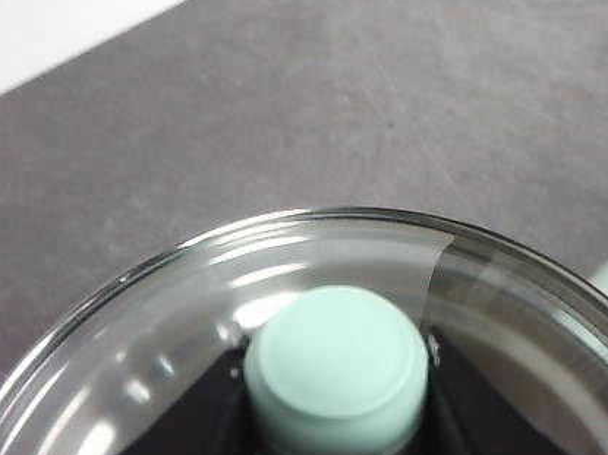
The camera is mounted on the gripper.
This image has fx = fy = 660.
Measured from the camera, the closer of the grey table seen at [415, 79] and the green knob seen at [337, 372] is the green knob.
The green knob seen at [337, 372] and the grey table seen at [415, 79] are 469 mm apart.
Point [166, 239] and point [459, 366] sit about 343 mm from each other.
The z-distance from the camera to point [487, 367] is 180 mm.
